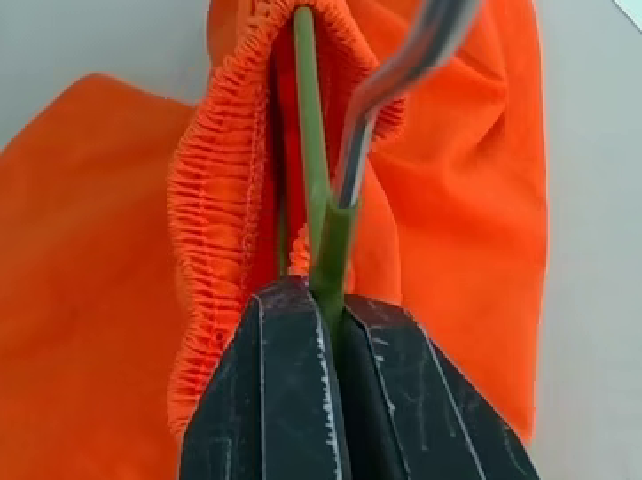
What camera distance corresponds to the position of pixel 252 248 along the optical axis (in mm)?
130

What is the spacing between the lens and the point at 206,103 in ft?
0.413

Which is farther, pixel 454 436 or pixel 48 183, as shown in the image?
pixel 48 183

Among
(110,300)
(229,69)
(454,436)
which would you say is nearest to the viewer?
(454,436)

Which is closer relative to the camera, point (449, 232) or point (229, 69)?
point (229, 69)

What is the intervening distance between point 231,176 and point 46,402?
0.154 metres

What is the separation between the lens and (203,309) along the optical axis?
124 millimetres

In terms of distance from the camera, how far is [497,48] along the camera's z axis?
1.018ft

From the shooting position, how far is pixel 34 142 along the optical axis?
288 millimetres

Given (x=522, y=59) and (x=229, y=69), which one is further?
(x=522, y=59)

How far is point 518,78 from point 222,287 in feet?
0.767

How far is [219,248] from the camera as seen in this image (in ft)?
0.412

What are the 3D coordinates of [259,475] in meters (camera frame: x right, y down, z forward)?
(-0.005, 0.020, 0.059)

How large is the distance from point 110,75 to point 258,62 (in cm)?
23.2

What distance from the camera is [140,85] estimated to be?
33.4 centimetres

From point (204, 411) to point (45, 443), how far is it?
0.630ft

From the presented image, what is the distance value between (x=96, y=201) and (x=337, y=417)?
0.237 meters

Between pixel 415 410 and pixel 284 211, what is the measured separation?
0.075 m

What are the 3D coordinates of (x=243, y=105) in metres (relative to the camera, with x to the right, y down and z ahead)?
(-0.014, -0.024, 0.128)

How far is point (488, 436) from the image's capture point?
6.5cm

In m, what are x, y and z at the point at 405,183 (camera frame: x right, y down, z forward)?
(0.032, -0.022, 0.277)

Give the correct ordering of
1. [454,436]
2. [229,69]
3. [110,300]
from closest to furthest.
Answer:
[454,436] → [229,69] → [110,300]

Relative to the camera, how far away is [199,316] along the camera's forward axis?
0.406 feet
